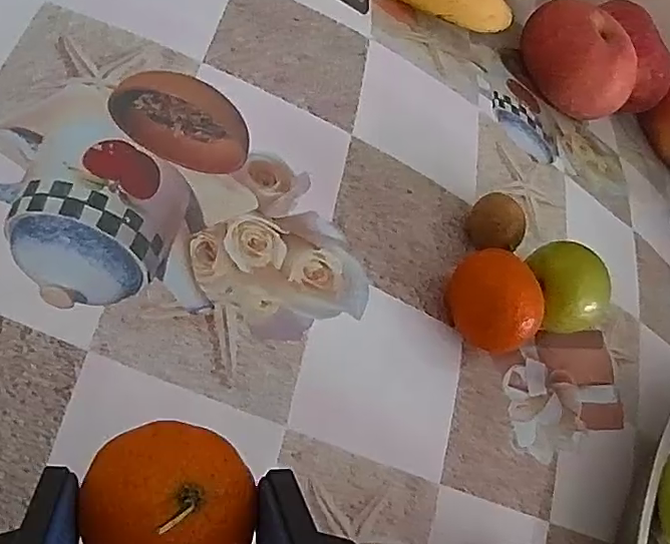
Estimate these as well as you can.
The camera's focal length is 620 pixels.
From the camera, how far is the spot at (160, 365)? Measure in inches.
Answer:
~6.9 in
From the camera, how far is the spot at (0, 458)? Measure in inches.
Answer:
~5.5 in
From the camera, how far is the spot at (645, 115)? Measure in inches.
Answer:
~16.6 in
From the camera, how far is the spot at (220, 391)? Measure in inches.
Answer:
~7.2 in
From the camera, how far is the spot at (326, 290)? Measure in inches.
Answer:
~8.5 in
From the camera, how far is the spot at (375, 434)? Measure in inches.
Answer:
~8.1 in
